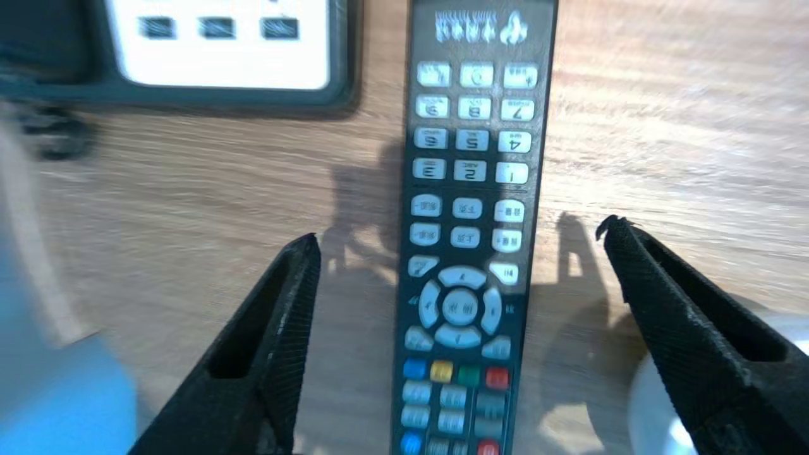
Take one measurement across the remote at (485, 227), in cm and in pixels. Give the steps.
Actual size ≈ 5.0 cm
Edge pixels: (402, 223), (535, 230)
Size in pixels = √((535 - 402)² + (230 - 223)²) = 133 px
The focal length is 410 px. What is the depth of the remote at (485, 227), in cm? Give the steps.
Distance = focal length · actual size / size in pixels = 410 · 5.0 / 133 = 15.4 cm
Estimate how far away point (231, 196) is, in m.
0.177
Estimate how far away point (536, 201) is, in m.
0.150
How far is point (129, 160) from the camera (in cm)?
18.4
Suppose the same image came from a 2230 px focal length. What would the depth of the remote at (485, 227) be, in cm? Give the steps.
Distance = focal length · actual size / size in pixels = 2230 · 5.0 / 133 = 83.8 cm
